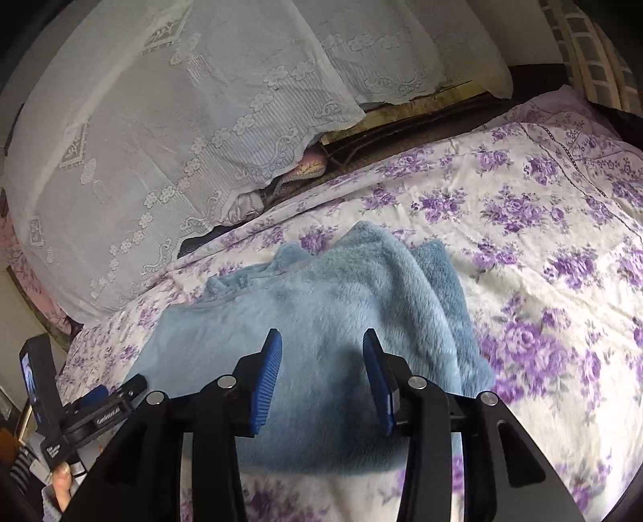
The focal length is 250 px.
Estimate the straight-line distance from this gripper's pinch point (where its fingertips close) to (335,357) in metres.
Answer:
0.020

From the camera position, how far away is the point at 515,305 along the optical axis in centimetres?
12.8

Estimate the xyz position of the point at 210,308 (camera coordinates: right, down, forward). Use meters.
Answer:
(-0.132, 0.044, 0.264)

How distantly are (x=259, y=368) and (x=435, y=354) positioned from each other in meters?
0.083

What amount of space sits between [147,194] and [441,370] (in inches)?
28.05

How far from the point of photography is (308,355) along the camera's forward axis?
150mm

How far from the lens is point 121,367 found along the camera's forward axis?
0.313 m

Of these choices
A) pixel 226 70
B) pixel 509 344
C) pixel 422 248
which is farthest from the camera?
pixel 226 70

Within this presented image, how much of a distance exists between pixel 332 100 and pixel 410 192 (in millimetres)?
267

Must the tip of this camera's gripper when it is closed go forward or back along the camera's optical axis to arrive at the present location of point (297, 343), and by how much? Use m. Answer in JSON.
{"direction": "forward", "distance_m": 0.032}

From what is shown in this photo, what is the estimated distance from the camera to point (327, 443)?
10.4 cm

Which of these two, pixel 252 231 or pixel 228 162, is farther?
pixel 228 162

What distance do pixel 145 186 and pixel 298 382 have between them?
2.133 feet

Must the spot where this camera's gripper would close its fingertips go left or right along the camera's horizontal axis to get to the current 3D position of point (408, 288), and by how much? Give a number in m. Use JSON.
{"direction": "right", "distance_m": 0.052}

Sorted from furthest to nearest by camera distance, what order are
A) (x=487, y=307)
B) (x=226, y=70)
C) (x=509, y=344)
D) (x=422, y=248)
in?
(x=226, y=70), (x=422, y=248), (x=487, y=307), (x=509, y=344)

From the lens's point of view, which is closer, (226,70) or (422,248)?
(422,248)

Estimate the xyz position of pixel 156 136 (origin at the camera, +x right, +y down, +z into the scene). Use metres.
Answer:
(-0.410, -0.331, 0.434)

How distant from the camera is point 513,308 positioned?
0.127 meters

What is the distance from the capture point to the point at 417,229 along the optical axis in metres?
0.237

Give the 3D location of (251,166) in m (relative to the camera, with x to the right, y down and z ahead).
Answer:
(-0.152, -0.222, 0.477)

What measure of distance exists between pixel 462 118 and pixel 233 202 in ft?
1.862

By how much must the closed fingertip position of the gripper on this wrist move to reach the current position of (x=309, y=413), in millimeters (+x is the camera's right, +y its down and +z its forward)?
(-9, 43, -9)

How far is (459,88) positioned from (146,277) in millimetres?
1000

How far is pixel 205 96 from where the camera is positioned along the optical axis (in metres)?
0.388

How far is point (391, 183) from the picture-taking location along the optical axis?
0.914 feet

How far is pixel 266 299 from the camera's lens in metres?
0.225

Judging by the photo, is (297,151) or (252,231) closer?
(252,231)
